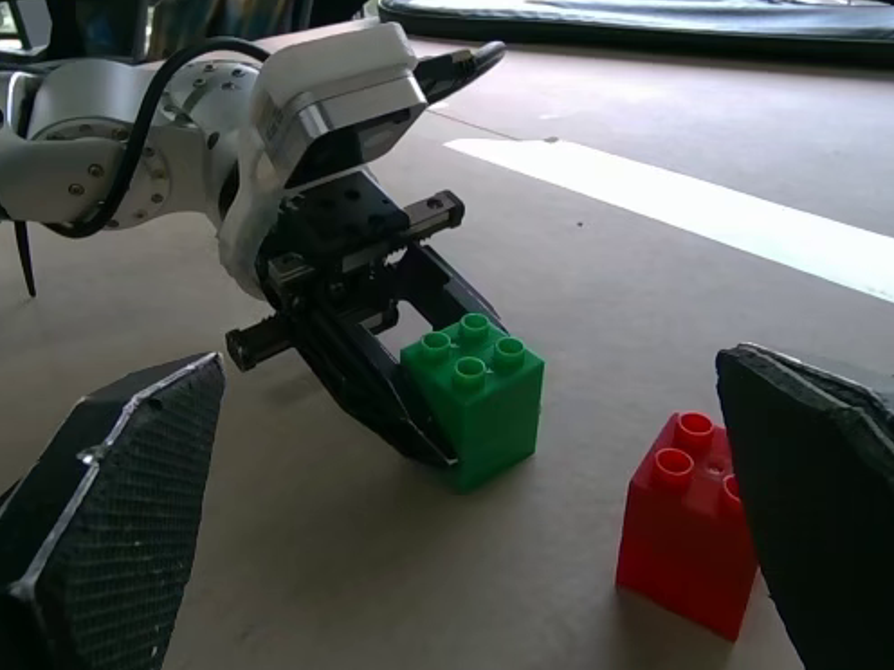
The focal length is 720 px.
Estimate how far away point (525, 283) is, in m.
0.307
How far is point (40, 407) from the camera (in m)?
0.258
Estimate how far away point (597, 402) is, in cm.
23.6
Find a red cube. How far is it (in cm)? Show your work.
Position in the image: (687, 559)
Opposite edges: (678, 613), (711, 419)
Size in pixels = √((711 − 678)² + (613 − 419)²) = 197 px
Real size ≈ 4.7 cm
Distance = focal length × real size ÷ size in pixels = 720 × 4.7 ÷ 197 = 17.2 cm
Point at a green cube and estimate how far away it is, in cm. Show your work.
Position in the image: (476, 373)
Opposite edges: (457, 325), (513, 464)
Size in pixels = √((513 − 457)² + (464 − 325)²) = 150 px
Real size ≈ 4.5 cm
Distance = focal length × real size ÷ size in pixels = 720 × 4.5 ÷ 150 = 21.6 cm
